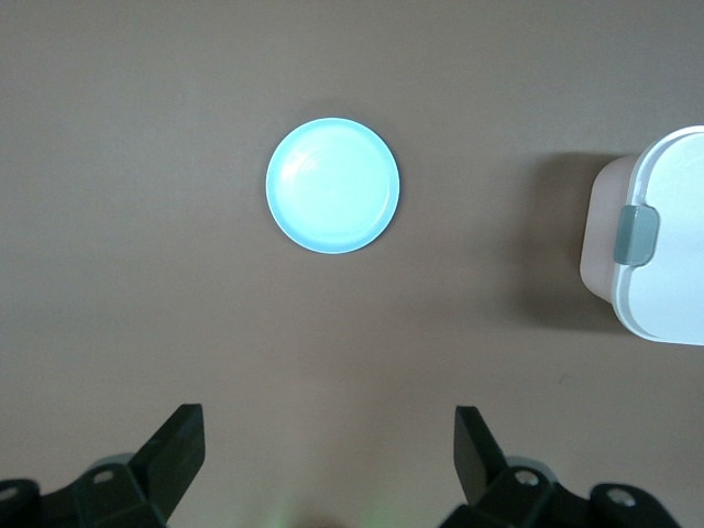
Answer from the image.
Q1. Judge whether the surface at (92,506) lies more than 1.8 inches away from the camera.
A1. yes

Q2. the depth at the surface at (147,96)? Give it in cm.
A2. 59.5 centimetres or so.

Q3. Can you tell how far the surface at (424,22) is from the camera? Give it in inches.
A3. Estimated at 22.4 inches.

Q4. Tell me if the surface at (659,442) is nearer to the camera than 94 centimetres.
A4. yes

